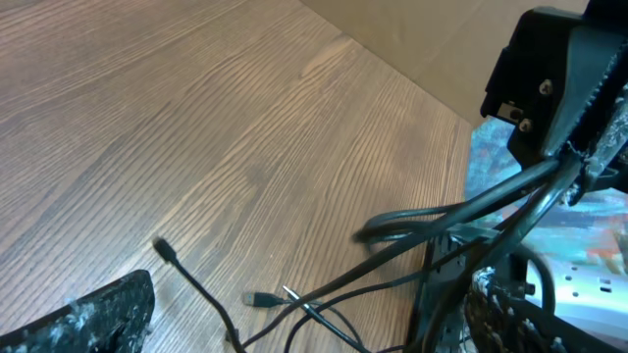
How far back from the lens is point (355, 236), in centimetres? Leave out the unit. 50.3
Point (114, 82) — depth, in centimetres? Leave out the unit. 46.8
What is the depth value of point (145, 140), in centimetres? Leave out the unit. 44.1
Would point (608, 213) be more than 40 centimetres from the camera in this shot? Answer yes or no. yes
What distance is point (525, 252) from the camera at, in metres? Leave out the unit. 0.371
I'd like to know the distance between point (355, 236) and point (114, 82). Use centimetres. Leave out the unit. 43.2
